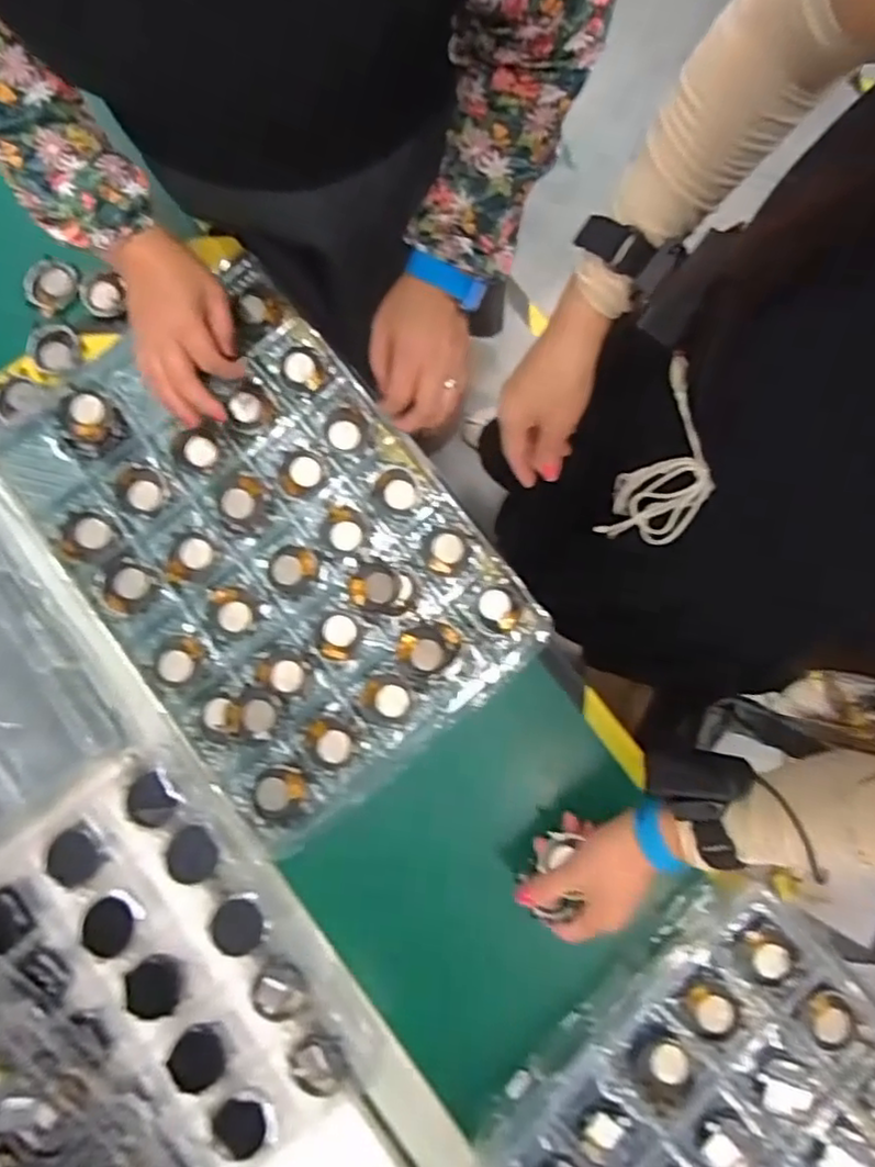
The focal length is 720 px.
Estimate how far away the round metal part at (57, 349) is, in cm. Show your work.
Edges: (26, 349), (80, 349)
Actual span ~ 5.1 cm
Span in pixels = 80 - 26 = 54 px
Depth = focal length * actual span / span in pixels = 720 * 5.1 / 54 = 68.0 cm
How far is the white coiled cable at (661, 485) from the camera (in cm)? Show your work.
Edges: (681, 356), (599, 535)
Actual span ~ 13.9 cm
Span in pixels = sqrt((681 - 599)**2 + (535 - 356)**2) = 197 px
Depth = focal length * actual span / span in pixels = 720 * 13.9 / 197 = 50.8 cm
